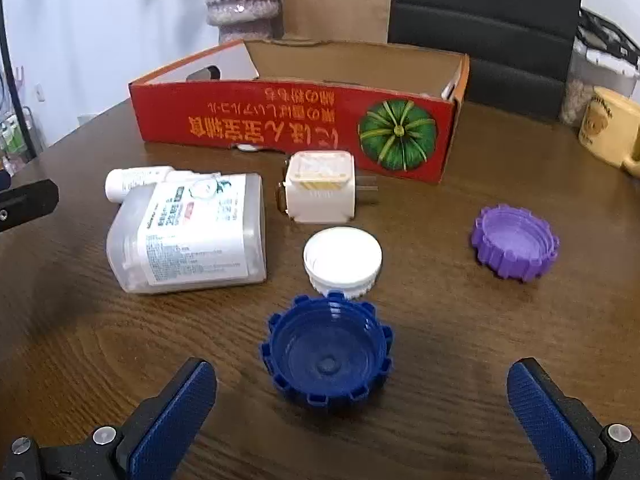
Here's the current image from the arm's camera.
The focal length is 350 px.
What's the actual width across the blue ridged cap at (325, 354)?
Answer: approx. 5.3 centimeters
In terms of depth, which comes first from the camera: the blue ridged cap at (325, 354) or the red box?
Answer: the blue ridged cap
